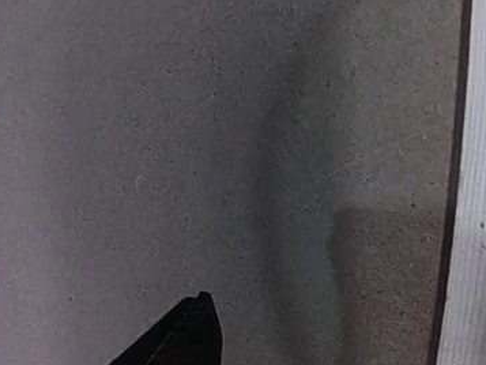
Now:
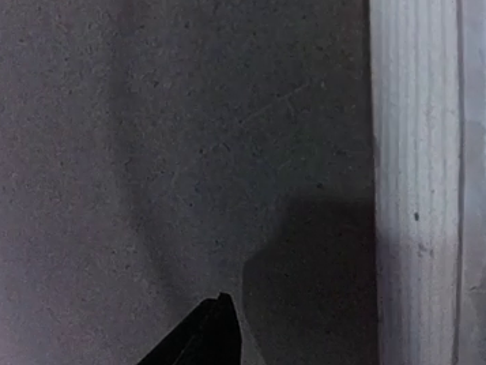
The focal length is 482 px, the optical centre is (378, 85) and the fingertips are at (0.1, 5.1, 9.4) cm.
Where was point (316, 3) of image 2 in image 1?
[426, 82]
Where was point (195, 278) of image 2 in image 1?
[301, 269]
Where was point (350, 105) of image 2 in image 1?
[441, 152]
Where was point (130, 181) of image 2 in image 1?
[258, 192]
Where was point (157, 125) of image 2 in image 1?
[292, 152]
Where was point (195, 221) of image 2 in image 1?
[311, 225]
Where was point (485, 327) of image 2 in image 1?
out of view
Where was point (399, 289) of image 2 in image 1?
[464, 275]
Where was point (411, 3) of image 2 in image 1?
out of view
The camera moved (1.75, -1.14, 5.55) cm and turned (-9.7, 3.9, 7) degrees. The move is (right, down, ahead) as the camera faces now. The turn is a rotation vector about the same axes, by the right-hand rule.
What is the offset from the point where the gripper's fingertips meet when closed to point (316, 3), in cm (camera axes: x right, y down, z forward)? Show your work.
Same point in image 1: (426, 82)
Lens distortion: small
Corrected for the turn = (426, 82) rotated by (9.7, -3.9, -7) degrees = (388, -4)
Disparity in x = 388 - 316 = 72 px
Pixels from centre = 388 - 378 = 10 px
Depth = (focal length · move right - pixels from centre · move ahead) / disparity = (482 · 1.75 - 10 · 5.55) / 72 = (843.5 - 55.5) / 72 = 788 / 72 = 10.9 cm
Right of the camera = (x - centre x) · depth / focal length = (316 - 378) · 10.9 / 482 = -1.4 cm
Down from the camera = (y - centre y) · depth / focal length = (3 - 85) · 10.9 / 482 = -1.9 cm
Offset = (right, down, depth) - fingertips = (-1.4, -1.9, 10.9) - (0.1, 5.1, 9.4) = (-1.5, -7.0, 1.5) cm
If I closed now, would that point be between the fingertips? no
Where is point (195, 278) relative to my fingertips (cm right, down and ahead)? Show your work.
Same point in image 1: (301, 269)
Lens distortion: too large to triangulate
Depth by eye ≈ 12.2 cm
Right of the camera ≈ -5.2 cm
Down from the camera ≈ 5.5 cm
Offset = (right, down, depth) - fingertips = (-5.2, 5.5, 12.2) - (0.1, 5.1, 9.4) = (-5.3, 0.4, 2.8) cm
If I closed now, would that point be between the fingertips? no
